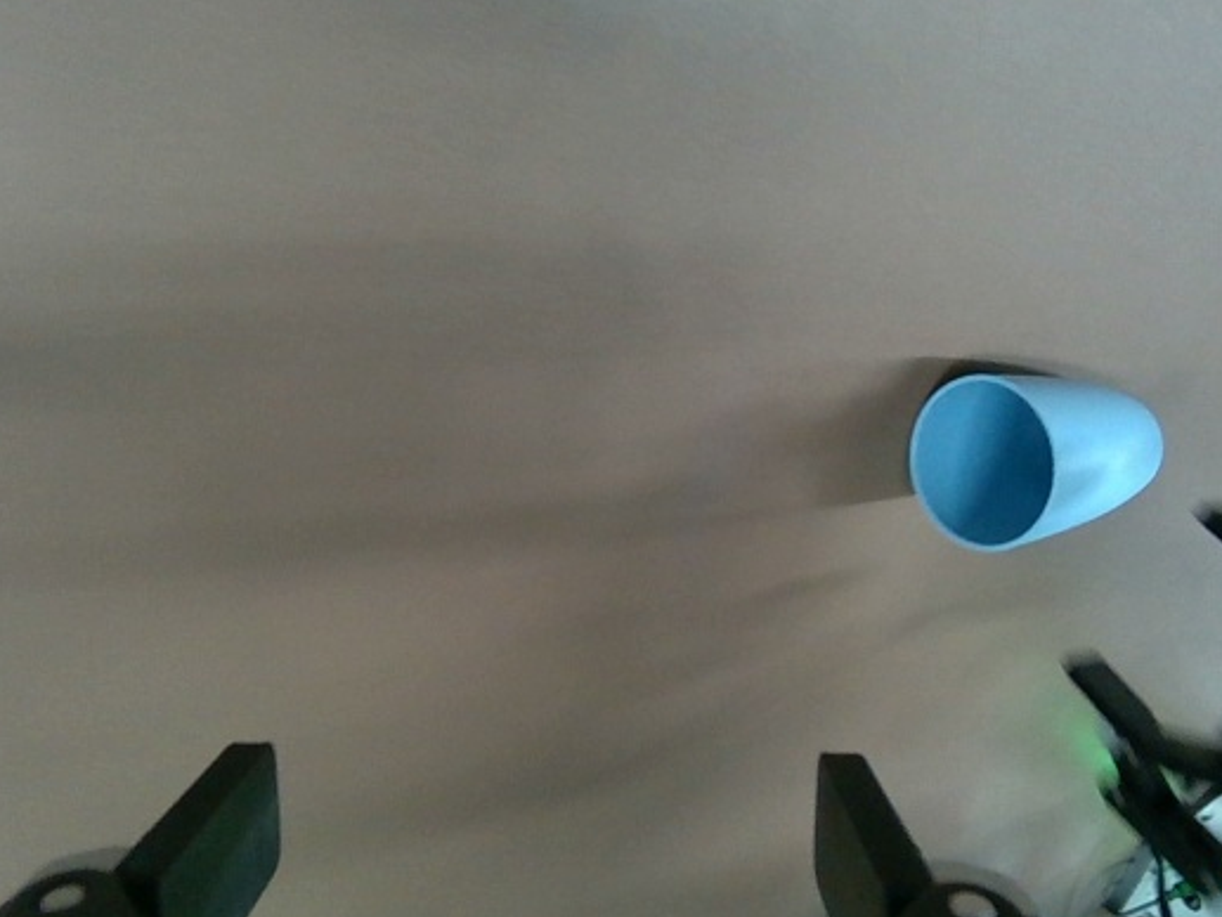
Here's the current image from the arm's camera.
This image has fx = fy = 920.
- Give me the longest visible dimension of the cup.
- 0.123 m
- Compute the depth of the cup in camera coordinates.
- 0.454 m
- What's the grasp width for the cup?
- 0.072 m
